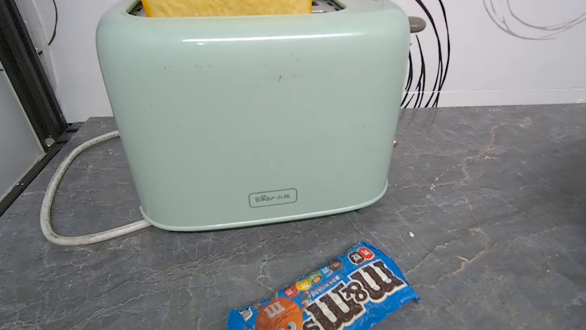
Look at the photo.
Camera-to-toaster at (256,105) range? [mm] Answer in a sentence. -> The estimated depth of the toaster at (256,105) from the camera is 224mm.
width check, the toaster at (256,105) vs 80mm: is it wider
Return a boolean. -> true
